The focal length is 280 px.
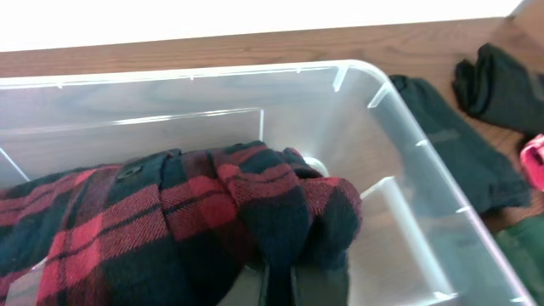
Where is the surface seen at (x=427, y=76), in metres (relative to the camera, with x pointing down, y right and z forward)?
(-0.132, 0.261, 0.464)

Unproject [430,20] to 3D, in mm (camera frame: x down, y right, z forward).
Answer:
(-276, 326, 568)

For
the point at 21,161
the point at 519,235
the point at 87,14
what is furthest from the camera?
the point at 87,14

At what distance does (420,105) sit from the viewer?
1.180ft

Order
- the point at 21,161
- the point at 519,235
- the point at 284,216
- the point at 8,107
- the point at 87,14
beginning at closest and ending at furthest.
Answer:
the point at 284,216 → the point at 8,107 → the point at 21,161 → the point at 519,235 → the point at 87,14

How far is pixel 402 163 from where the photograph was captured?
20.8 centimetres

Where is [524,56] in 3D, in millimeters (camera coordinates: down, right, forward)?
(-197, 507, 554)

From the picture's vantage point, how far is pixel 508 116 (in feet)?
1.321

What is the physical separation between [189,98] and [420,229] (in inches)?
7.54

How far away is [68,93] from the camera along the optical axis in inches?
6.90

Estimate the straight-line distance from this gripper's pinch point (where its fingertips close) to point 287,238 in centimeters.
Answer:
2.0

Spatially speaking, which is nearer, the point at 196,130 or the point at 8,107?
the point at 8,107

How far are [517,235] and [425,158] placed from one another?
0.173 m

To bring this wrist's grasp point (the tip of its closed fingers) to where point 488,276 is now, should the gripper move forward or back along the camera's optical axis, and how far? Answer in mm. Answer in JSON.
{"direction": "forward", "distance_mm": 60}

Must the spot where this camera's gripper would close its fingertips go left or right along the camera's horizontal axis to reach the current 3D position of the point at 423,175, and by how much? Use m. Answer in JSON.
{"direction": "right", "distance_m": 0.106}

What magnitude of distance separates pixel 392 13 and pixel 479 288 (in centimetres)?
50.8

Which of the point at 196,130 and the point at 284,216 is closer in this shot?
the point at 284,216

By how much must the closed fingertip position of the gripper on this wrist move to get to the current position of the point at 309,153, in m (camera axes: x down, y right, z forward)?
(-0.034, 0.042, 0.220)

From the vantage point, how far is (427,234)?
19.0 centimetres

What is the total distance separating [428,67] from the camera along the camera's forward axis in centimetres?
47.9

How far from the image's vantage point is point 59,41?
36.1 centimetres

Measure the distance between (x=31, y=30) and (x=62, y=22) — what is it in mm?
37

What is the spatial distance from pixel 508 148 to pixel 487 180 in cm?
13.5

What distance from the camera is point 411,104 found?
0.356m

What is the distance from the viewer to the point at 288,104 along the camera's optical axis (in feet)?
0.784

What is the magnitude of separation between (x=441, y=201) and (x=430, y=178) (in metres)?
0.017

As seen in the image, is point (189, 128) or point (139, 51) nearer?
point (189, 128)
